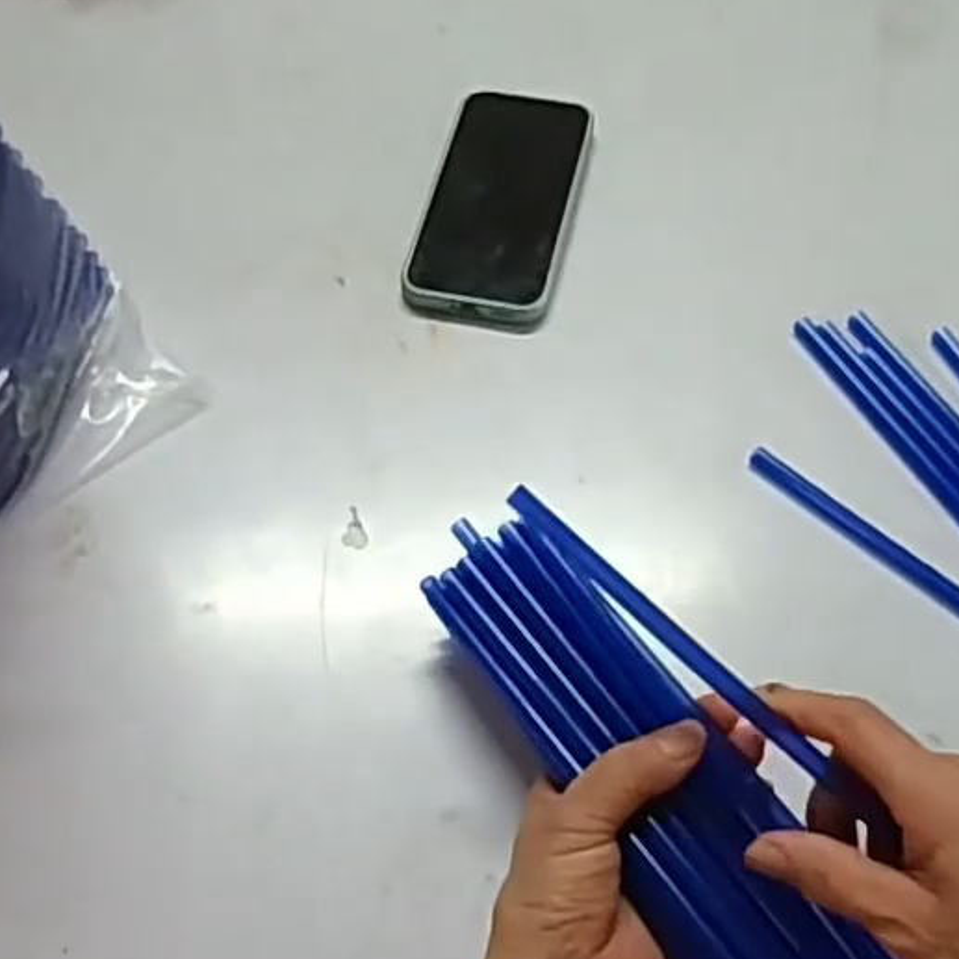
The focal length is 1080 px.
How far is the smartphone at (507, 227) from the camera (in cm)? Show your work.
Edge pixels: (524, 96), (469, 324)
Real size across the view ~ 12.8 cm
Apparent size = sqrt((524 - 469)**2 + (324 - 96)**2) = 235 px
Depth = focal length * real size / apparent size = 1080 * 12.8 / 235 = 58.8 cm
